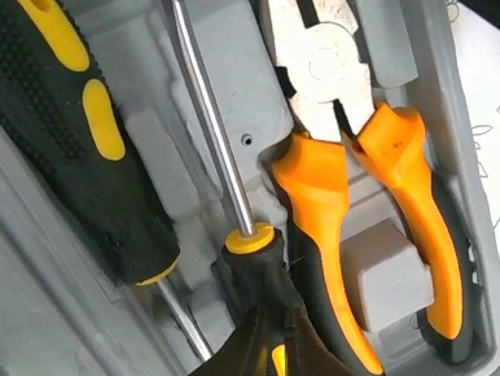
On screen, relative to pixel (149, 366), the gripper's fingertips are higher.
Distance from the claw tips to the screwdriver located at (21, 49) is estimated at 3.6 inches.
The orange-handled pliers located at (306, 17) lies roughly 3.2 inches from the fingertips.
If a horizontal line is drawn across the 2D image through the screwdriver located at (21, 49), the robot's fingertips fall below it.
